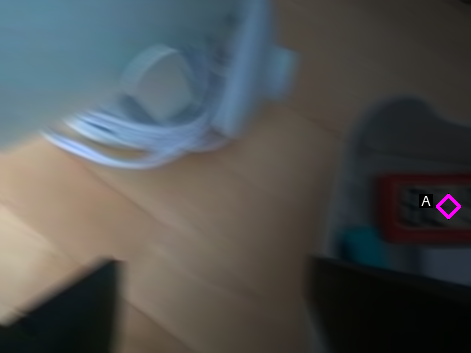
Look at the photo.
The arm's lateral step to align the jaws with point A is 123 mm right.
